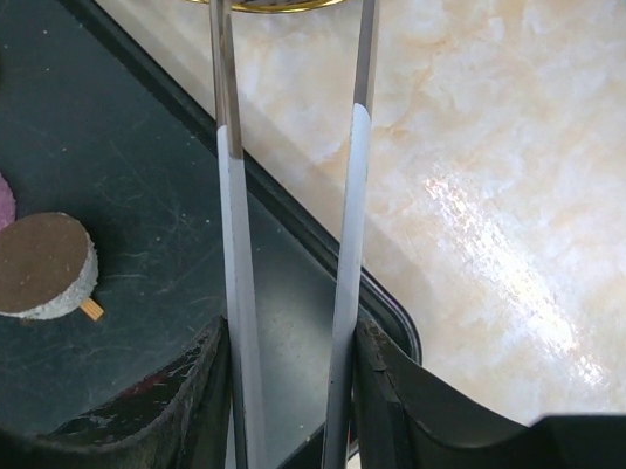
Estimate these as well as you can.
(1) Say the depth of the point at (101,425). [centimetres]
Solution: Depth: 7.1 cm.
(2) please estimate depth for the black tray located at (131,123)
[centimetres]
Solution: That's 27.4 cm.
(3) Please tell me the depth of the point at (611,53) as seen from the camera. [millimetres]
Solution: Roughly 247 mm from the viewpoint.
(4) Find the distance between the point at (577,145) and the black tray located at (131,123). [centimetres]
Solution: My estimate is 22.9 cm.
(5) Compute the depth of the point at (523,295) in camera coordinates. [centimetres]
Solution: The camera is 25.3 cm from the point at (523,295).
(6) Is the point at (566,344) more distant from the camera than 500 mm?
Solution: No
